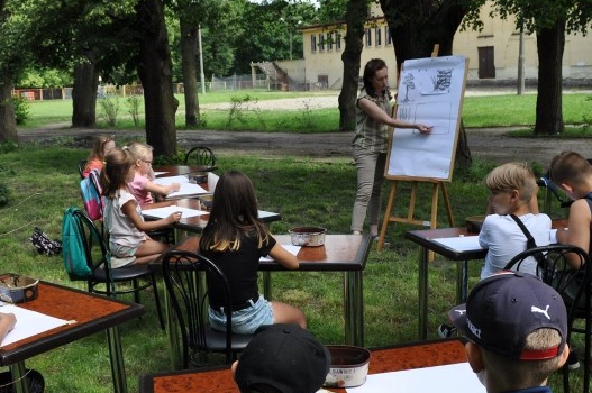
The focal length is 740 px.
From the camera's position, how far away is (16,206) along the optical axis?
32.9 feet

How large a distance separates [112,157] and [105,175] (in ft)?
0.82

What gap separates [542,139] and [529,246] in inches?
497

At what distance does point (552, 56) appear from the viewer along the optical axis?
15227mm

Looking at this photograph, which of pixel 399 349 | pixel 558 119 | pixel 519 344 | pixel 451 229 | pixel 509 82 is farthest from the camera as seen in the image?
pixel 509 82

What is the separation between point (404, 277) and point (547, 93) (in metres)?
11.1

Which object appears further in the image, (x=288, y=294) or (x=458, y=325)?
(x=288, y=294)

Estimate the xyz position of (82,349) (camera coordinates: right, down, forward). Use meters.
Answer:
(-1.45, 1.04, 5.01)

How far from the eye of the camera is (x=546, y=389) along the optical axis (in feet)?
5.12

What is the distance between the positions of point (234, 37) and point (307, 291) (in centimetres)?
1051

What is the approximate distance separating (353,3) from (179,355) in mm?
7201

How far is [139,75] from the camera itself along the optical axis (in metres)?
14.0

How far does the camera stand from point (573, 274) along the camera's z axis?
156 inches

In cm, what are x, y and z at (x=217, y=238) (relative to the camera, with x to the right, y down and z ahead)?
(-37, 20, 349)

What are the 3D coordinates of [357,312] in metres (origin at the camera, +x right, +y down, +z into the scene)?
(0.34, 0.64, 4.10)

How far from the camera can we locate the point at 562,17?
12.2 meters

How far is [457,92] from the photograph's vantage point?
6658 mm

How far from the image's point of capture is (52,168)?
1393 centimetres

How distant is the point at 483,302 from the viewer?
1656 mm

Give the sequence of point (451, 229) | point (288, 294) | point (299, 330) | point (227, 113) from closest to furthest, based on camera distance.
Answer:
point (299, 330) < point (451, 229) < point (288, 294) < point (227, 113)

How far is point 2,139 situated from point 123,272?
47.2 feet

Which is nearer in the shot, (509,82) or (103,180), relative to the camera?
(103,180)

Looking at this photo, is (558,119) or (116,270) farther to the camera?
(558,119)
